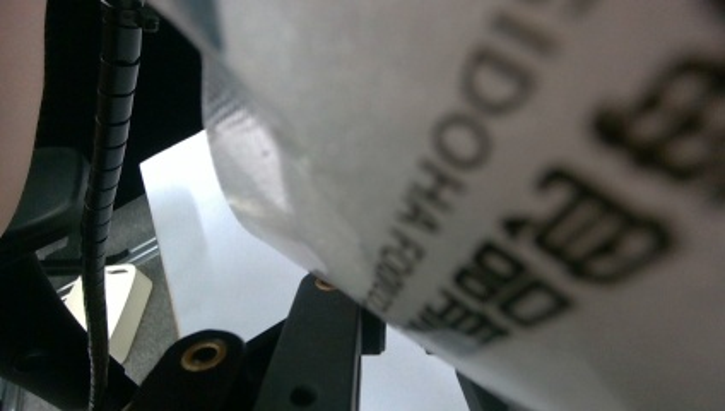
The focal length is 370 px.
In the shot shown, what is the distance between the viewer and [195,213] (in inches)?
12.27

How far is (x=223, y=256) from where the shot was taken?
0.914 feet

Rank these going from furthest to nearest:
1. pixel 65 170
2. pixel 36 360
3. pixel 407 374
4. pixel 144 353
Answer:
pixel 144 353 > pixel 36 360 > pixel 65 170 > pixel 407 374

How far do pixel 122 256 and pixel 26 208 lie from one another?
115.1 centimetres

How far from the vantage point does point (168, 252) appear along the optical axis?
293 millimetres

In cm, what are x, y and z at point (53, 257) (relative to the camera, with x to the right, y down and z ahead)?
(-102.4, 17.5, 122.6)

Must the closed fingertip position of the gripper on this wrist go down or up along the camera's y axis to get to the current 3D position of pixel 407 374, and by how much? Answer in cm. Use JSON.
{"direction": "down", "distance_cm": 8.6}

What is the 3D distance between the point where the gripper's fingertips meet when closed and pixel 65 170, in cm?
24.7

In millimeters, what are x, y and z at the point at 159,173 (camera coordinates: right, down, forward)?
(-193, -30, 354)

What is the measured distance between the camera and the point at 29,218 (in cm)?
21.5

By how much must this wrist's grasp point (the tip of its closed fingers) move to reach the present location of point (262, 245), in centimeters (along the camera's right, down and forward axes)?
(-8.3, 2.4, 16.4)

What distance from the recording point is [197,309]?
0.255m

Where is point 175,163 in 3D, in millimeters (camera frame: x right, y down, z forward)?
(-180, -40, 357)

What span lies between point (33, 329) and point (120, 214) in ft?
3.930

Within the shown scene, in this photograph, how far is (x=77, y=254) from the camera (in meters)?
1.218

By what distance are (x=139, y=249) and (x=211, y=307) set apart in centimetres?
113.8

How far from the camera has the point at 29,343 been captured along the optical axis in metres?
0.294

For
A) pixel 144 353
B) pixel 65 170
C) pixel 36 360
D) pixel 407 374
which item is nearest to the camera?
pixel 407 374

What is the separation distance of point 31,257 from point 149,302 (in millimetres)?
945

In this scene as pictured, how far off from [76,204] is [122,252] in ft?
3.835

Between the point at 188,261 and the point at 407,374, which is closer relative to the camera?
the point at 407,374

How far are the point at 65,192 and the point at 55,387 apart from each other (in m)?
0.202

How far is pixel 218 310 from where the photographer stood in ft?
0.825

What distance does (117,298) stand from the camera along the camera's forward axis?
3.352ft

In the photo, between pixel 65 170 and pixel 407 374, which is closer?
pixel 407 374
